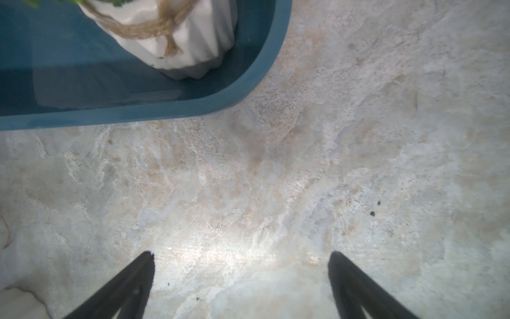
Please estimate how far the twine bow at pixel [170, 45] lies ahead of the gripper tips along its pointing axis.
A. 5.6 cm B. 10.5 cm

A

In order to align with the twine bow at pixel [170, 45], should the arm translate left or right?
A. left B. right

A

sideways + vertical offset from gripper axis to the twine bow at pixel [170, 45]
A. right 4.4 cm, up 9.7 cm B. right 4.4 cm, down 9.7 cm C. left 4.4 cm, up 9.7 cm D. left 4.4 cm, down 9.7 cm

C

